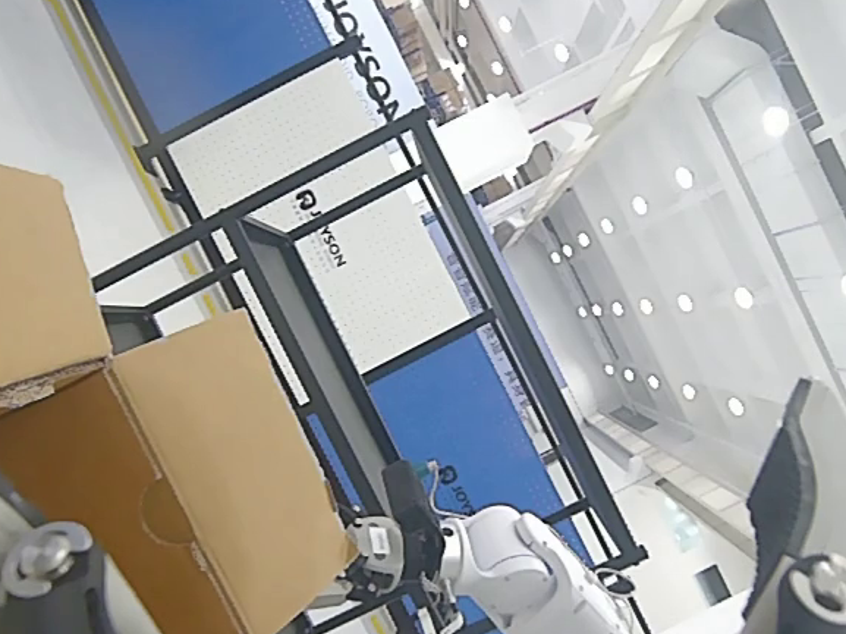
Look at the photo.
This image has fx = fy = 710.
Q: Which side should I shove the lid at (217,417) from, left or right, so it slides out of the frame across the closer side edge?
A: Right
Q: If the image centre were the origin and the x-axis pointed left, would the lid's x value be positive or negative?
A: Positive
